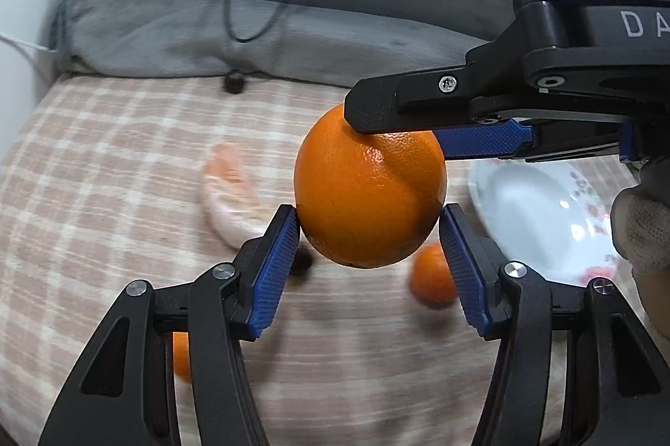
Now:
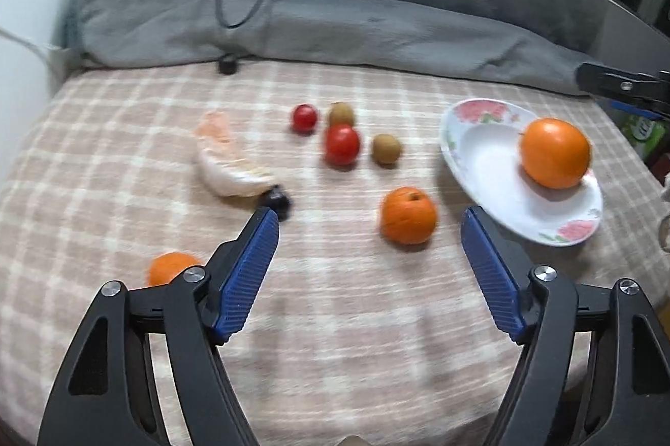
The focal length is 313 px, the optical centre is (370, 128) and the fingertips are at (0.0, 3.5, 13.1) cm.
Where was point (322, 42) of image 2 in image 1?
[340, 63]
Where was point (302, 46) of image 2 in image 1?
[318, 66]
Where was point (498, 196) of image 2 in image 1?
[522, 241]
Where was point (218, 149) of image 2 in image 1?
[229, 192]
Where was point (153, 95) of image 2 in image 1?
[151, 113]
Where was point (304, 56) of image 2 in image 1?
[317, 77]
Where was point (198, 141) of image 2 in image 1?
[207, 180]
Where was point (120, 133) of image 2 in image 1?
[114, 158]
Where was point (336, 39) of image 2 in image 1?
[355, 62]
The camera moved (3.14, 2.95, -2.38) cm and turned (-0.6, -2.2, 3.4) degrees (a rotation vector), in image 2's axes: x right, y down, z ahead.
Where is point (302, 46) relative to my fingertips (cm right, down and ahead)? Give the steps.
Same point in image 1: (318, 66)
Lens distortion: small
With the camera's turn undone = (318, 66) rotated by (0.6, 2.2, -3.4) degrees = (327, 66)
Disparity in x = 327 − 302 = 25 px
Pixels from centre = 327 − 370 = -43 px
Depth = (focal length × move right − pixels from centre × move ahead) / disparity = (313 × 3.14 − (-43) × (-2.38)) / 25 = (982.82 − 102.34) / 25 = 880.48 / 25 = 35.2 cm
Right of the camera ≈ -7.9 cm
Down from the camera ≈ -9.6 cm
Offset = (right, down, depth) − fingertips = (-7.9, -9.6, 35.2) − (0.0, 3.5, 13.1) = (-7.9, -13.1, 22.1) cm
Between the fingers? no
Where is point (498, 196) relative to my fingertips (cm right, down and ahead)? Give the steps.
Same point in image 1: (522, 241)
Lens distortion: too large to triangulate
Estimated depth ≈ 24.9 cm
Right of the camera ≈ 11.0 cm
Down from the camera ≈ 5.8 cm
Offset = (right, down, depth) − fingertips = (11.0, 5.8, 24.9) − (0.0, 3.5, 13.1) = (11.0, 2.3, 11.8) cm
Between the fingers? no
